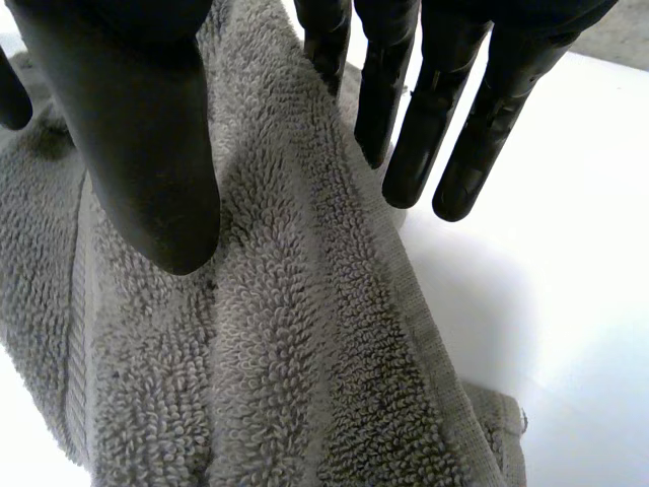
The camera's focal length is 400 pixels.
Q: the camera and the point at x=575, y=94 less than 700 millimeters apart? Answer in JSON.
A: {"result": true}
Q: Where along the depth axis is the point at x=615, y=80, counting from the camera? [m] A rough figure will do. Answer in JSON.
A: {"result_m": 0.48}
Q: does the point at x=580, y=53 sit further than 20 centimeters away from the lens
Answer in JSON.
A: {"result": true}
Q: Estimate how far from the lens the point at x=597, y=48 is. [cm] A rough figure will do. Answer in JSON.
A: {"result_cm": 53}
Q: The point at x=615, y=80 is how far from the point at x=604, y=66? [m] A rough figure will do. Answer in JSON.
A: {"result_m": 0.05}
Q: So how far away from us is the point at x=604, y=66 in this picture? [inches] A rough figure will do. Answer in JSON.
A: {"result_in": 20}
